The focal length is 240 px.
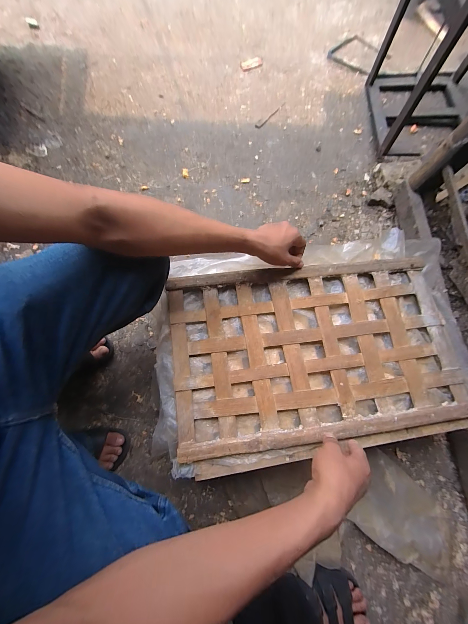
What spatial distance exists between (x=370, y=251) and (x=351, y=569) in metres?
0.72

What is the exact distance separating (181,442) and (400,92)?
53.56 inches

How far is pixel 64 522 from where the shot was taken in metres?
0.25

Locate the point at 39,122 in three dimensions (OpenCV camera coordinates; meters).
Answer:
(-0.670, -0.643, 0.806)

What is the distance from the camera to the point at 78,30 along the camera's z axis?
0.93 metres

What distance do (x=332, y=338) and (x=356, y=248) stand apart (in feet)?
0.69

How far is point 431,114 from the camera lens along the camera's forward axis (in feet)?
2.93

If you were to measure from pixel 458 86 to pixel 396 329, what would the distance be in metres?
1.10

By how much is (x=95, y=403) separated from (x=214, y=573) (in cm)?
51.3

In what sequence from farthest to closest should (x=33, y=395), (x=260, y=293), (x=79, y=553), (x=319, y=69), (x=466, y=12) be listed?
(x=319, y=69)
(x=466, y=12)
(x=260, y=293)
(x=33, y=395)
(x=79, y=553)

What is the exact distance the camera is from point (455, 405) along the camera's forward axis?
454 mm

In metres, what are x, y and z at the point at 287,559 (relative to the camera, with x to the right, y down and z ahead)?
(0.048, 0.228, 0.210)

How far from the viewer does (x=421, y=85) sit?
0.69 metres

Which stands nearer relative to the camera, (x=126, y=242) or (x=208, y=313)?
(x=126, y=242)

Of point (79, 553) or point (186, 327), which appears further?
point (186, 327)

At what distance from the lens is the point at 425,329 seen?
0.51 meters

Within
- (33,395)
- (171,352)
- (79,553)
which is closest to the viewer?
(79,553)

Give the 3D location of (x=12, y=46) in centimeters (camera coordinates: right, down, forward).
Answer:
(-83.5, -99.2, 89.1)

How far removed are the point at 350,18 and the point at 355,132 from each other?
2.002 ft

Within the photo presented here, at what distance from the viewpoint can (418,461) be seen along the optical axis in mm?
597

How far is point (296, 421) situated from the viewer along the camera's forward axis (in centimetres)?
42.2

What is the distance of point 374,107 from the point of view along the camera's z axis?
3.065 ft

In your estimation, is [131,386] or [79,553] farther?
[131,386]
